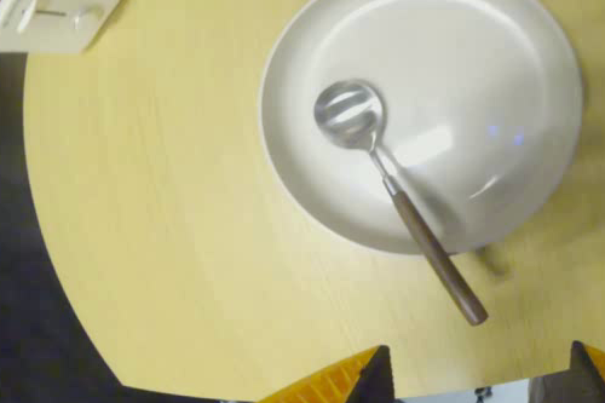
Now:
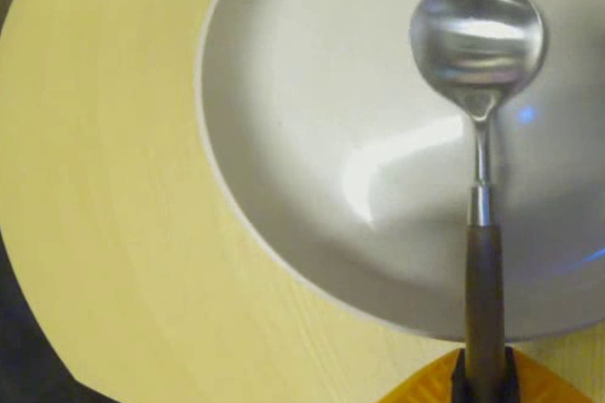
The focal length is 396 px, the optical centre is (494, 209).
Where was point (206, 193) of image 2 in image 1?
[258, 194]
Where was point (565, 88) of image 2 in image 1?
[456, 113]
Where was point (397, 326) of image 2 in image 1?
[378, 249]
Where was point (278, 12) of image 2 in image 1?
[295, 86]
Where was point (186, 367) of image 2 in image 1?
[236, 328]
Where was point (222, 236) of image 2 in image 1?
[269, 220]
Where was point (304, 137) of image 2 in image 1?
[319, 154]
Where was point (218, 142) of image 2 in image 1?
[274, 159]
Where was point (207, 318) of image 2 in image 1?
[257, 281]
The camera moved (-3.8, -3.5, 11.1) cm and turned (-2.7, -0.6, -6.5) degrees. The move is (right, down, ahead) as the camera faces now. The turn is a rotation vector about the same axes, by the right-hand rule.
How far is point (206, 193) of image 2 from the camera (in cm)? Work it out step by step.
In image 1: (258, 194)
Lens distortion: too large to triangulate
Depth by eye ≈ 14.4 cm
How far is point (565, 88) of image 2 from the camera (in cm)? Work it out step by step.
In image 1: (456, 113)
Lens distortion: too large to triangulate
Depth by eye ≈ 13.1 cm
